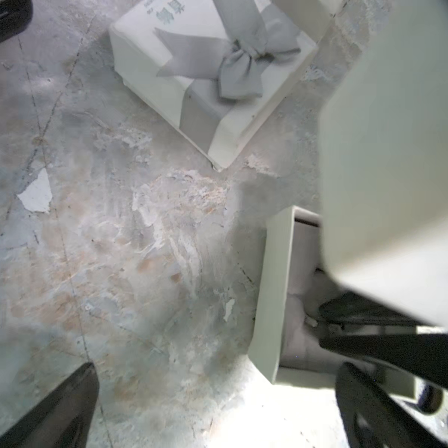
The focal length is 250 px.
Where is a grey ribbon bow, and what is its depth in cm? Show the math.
Pixel: (205, 58)
Opposite edges: (169, 49), (299, 49)
Span in pixels = 299 - 169 = 130 px
True span ≈ 6.3 cm
Depth = focal length * true span / span in pixels = 250 * 6.3 / 130 = 12.1 cm
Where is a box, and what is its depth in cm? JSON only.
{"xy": [143, 55], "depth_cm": 10.9}
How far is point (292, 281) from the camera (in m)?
0.130
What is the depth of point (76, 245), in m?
0.126
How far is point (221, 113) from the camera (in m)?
0.110
